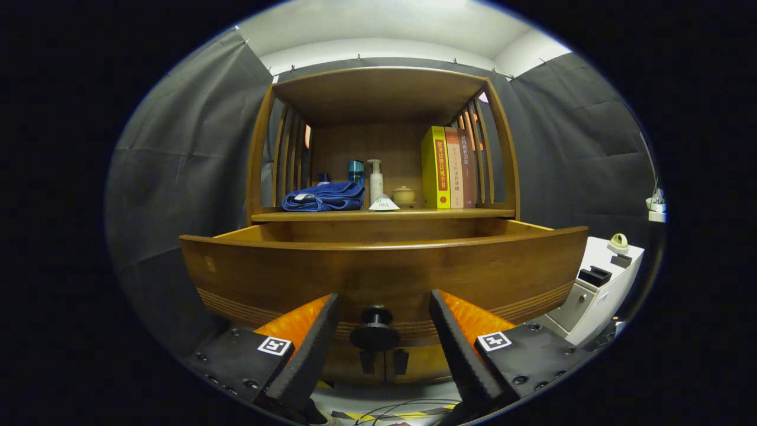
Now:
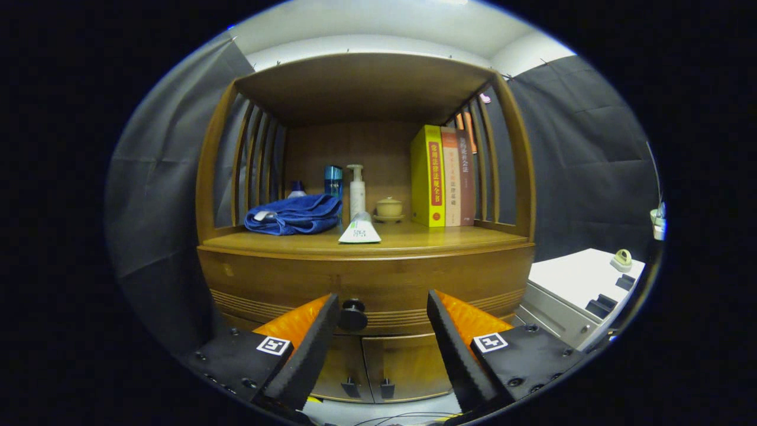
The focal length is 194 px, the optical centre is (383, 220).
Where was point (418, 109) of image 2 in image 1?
[425, 112]
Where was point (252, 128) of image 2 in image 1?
[287, 127]
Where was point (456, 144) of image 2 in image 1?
[458, 141]
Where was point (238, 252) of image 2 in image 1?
[287, 220]
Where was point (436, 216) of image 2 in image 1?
[443, 199]
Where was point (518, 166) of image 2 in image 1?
[504, 156]
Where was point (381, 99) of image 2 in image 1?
[395, 104]
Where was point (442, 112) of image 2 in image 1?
[446, 114]
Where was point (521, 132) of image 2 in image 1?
[505, 129]
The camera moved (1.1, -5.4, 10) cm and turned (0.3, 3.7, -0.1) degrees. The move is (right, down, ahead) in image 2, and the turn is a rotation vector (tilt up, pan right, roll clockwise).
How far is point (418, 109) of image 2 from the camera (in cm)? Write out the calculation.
Same point in image 1: (425, 112)
Lens distortion: too large to triangulate
Estimated depth ~ 48.8 cm
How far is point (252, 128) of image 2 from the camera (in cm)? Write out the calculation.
Same point in image 1: (287, 127)
Lens distortion: too large to triangulate
Estimated depth ~ 35.3 cm
